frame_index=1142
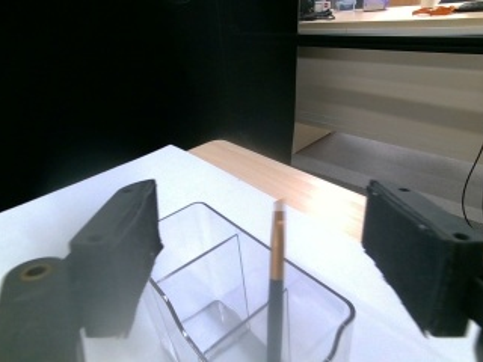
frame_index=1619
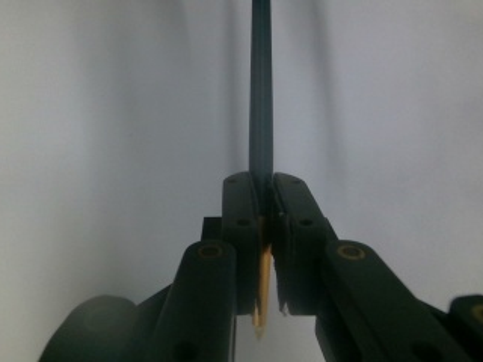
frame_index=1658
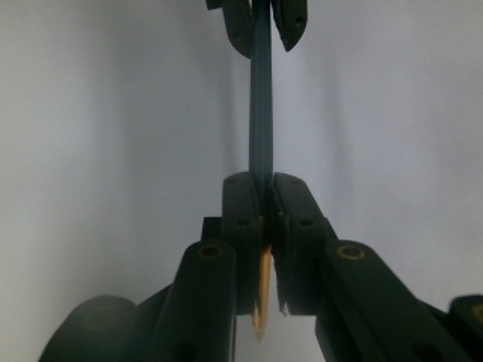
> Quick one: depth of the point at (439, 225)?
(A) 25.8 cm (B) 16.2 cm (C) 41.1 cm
B
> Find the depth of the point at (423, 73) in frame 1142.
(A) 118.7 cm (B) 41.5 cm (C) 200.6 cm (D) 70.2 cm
A
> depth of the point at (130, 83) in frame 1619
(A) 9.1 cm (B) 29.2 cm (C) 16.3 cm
C
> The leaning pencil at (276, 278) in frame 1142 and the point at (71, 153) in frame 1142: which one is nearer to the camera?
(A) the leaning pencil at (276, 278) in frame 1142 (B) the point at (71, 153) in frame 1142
A
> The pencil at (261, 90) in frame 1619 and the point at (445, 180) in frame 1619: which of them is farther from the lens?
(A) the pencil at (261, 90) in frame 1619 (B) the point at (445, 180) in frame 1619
B
